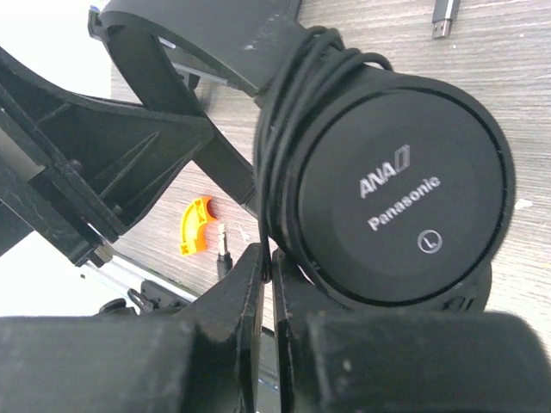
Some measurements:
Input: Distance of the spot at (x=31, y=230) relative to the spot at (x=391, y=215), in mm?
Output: 144 millimetres
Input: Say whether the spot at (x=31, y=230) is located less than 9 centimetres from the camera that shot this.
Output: no
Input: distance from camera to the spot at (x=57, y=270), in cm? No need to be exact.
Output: 68 centimetres
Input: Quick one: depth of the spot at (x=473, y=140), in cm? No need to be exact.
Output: 10 centimetres
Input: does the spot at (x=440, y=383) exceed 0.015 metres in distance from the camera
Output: yes
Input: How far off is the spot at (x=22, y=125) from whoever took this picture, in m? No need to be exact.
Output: 0.14 metres
